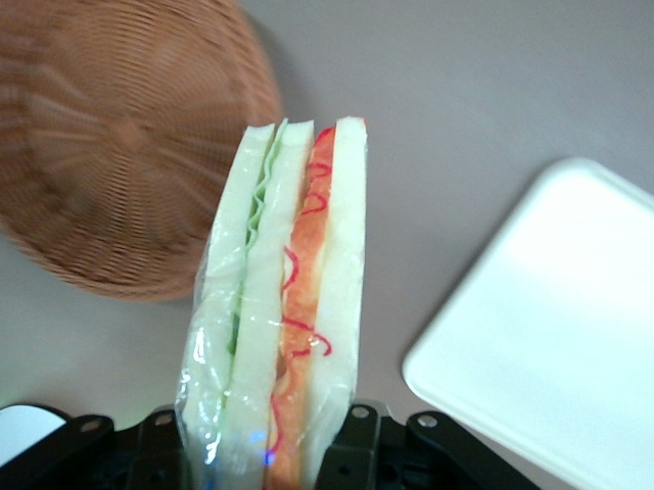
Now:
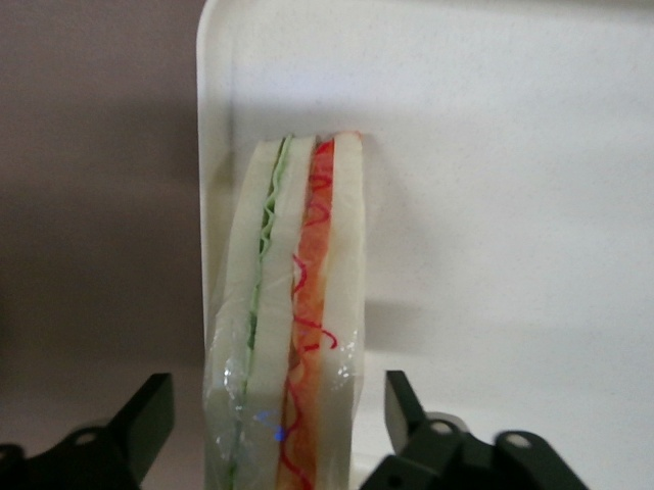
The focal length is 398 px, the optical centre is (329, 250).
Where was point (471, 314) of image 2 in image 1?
[584, 349]
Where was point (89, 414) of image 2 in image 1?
hidden
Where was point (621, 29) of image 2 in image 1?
out of view
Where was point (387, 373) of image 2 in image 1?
on the gripper
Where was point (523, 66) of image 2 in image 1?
out of view
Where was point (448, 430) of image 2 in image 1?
on the gripper
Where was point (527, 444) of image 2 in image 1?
on the gripper
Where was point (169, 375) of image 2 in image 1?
on the gripper
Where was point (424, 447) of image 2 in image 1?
on the gripper
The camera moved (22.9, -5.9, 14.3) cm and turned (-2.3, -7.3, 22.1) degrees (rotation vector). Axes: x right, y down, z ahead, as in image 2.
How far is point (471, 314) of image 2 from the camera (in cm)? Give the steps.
Same point in image 1: (584, 349)
Lens distortion: small
With the camera's turn undone = (584, 349) rotated by (2.3, 7.3, -22.1) degrees = (678, 219)
Parallax in x = 678 − 471 = 207 px
Pixels from centre = 678 − 329 = 349 px
Depth = (focal length × move right − pixels from centre × move ahead) ÷ parallax = (398 × 22.9 − 349 × 14.3) ÷ 207 = (9114.2 − 4990.7) ÷ 207 = 4123.5 ÷ 207 = 19.9 cm
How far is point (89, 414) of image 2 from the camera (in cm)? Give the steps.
Same point in image 1: hidden, so can't triangulate
Estimated depth ≈ 26.4 cm
